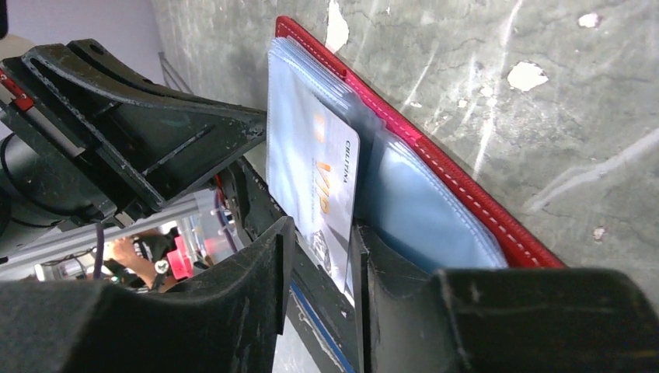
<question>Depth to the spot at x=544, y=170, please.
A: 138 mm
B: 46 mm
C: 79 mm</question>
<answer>C</answer>
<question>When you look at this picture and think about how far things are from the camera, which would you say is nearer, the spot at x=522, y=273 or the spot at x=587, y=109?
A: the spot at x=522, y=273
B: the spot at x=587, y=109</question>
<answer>A</answer>
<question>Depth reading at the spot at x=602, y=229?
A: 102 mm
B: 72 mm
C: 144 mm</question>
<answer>B</answer>
